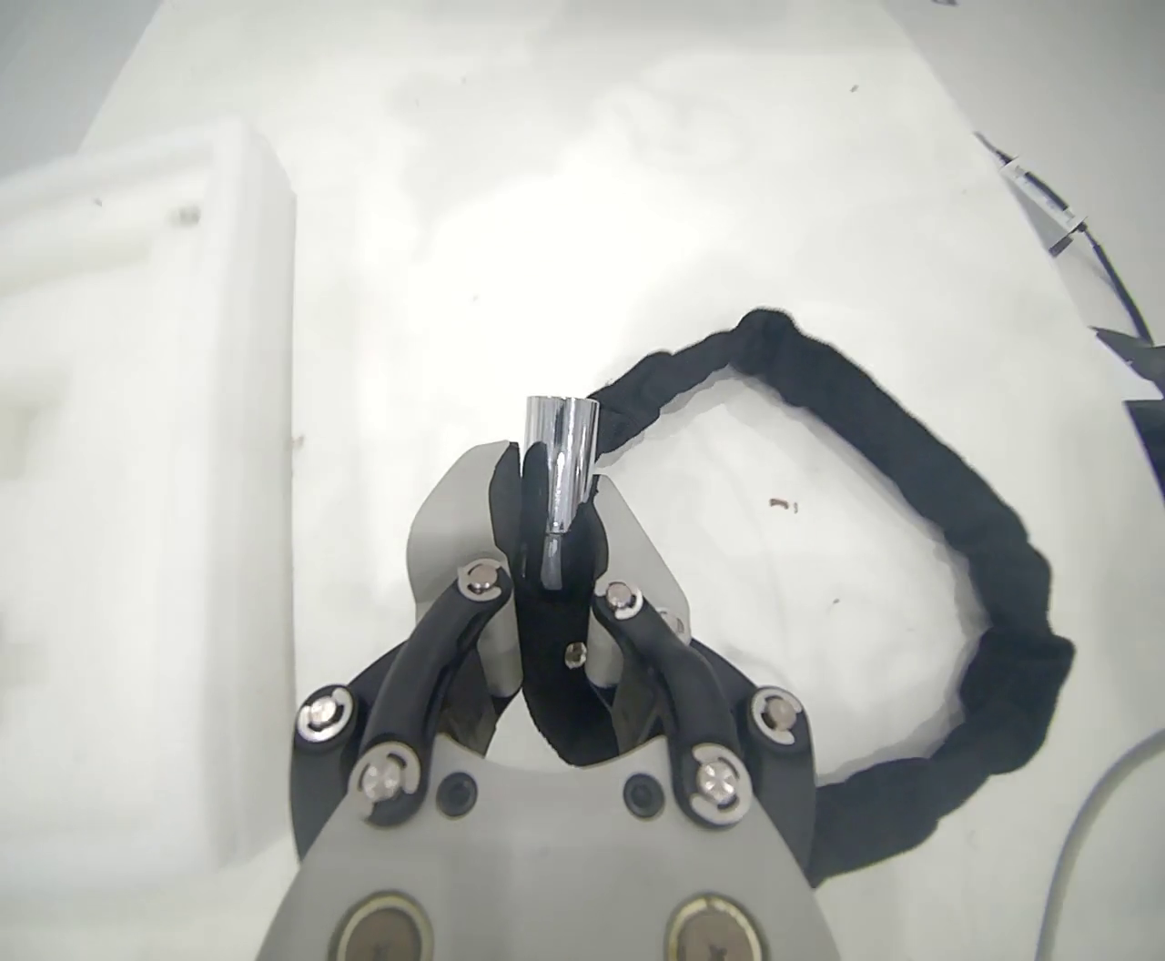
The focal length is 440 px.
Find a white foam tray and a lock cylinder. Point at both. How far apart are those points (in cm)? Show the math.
White foam tray: pixel (136, 456), depth ≈ 15.1 cm
Lock cylinder: pixel (562, 456), depth ≈ 11.2 cm
Gap across the image ≈ 15.5 cm
Depth gap = 15.1 − 11.2 = 3.9 cm
Total distance = √(gap across the image² + depth gap²) = √(15.5² + 3.9²) = 16.0 cm
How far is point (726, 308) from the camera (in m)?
0.21
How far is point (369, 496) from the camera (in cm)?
18.0
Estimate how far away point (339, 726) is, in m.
0.07
